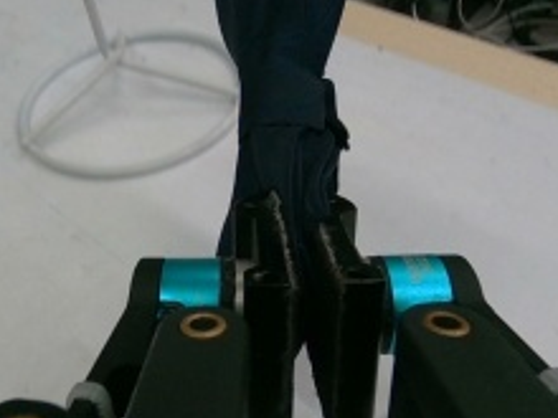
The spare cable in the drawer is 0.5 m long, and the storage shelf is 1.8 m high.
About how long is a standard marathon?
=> About 42.2 km
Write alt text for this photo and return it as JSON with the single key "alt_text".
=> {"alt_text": "A black gripper with shiny blue parts closed around dark navy fabric above a white surface"}
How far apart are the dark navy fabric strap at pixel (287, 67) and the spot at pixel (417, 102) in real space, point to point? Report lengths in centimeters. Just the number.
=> 19.2
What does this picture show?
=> A black gripper with bright blue metallic parts holds a piece of dark navy fabric over a white surface, with a white wire ring and stand behind it.
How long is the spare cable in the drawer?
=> 0.5 m
